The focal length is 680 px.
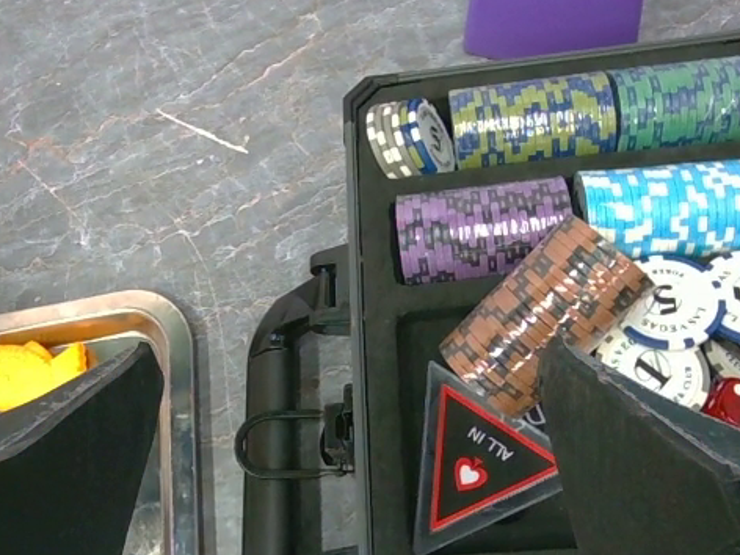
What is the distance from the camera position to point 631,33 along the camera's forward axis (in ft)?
1.149

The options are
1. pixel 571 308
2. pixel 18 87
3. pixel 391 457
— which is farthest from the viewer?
pixel 18 87

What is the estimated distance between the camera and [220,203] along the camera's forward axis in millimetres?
367

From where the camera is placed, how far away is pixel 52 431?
9.4cm

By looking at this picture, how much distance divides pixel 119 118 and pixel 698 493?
390mm

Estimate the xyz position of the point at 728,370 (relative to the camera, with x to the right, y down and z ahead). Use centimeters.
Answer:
(13.0, 3.4, 24.7)

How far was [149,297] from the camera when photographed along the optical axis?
0.337 m

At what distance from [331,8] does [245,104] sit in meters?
0.083

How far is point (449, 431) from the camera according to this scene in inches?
9.87

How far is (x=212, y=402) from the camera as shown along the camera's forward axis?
1.052 feet

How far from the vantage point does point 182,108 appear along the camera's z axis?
0.398 m

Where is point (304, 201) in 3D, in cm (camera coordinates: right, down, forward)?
(-3.5, -4.0, 35.9)

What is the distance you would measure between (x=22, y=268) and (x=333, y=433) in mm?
218

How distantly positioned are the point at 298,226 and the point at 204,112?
0.101m

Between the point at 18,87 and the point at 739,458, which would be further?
the point at 18,87

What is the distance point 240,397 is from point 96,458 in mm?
212

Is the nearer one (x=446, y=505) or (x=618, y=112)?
(x=446, y=505)

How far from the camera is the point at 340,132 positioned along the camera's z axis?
37.5 cm

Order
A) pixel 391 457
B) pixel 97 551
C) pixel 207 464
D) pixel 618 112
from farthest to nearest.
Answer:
pixel 207 464 > pixel 618 112 > pixel 391 457 > pixel 97 551

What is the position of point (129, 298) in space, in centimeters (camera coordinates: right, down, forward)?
(-12.1, 1.1, 33.8)

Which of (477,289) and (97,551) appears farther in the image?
(477,289)

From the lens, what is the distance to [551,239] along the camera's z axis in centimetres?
23.7

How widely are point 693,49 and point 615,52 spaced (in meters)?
0.033
